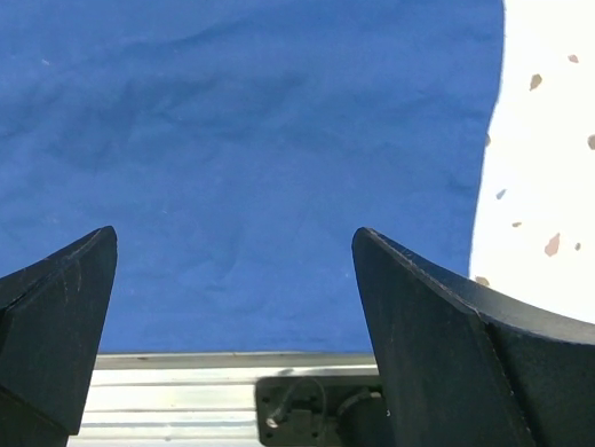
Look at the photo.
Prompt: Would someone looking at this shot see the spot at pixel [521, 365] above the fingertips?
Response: No.

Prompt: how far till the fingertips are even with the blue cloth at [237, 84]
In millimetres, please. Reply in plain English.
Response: Roughly 156 millimetres.

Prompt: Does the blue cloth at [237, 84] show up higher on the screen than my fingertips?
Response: Yes.

